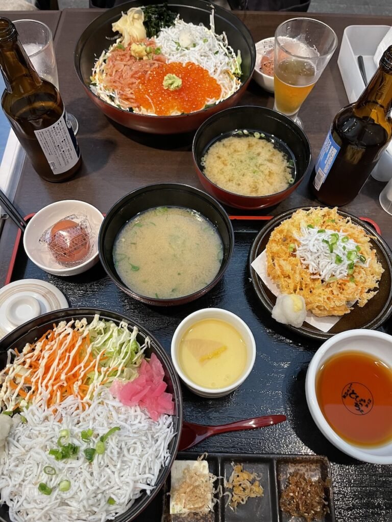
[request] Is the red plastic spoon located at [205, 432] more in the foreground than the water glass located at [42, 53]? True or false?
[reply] True.
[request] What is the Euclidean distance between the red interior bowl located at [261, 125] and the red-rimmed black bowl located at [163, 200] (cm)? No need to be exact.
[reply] 14 centimetres
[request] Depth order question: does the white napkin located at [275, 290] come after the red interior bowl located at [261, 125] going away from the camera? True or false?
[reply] False.
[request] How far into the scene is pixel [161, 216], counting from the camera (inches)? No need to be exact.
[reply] I'd say 20 inches.
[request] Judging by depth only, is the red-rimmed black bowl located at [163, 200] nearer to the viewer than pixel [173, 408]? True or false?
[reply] False.
